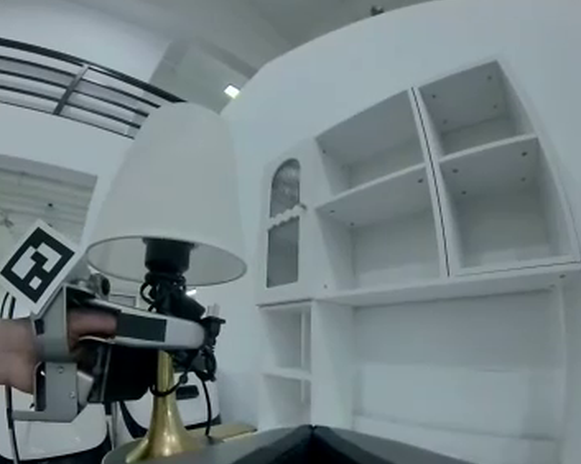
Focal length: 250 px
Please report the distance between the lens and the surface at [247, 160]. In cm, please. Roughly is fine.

about 200 centimeters

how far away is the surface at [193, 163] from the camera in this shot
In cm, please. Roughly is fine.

about 24 centimeters

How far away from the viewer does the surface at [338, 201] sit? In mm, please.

about 845 millimeters

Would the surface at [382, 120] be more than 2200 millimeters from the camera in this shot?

no

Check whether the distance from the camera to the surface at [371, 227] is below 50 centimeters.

no

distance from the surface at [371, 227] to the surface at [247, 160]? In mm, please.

about 1335 millimeters

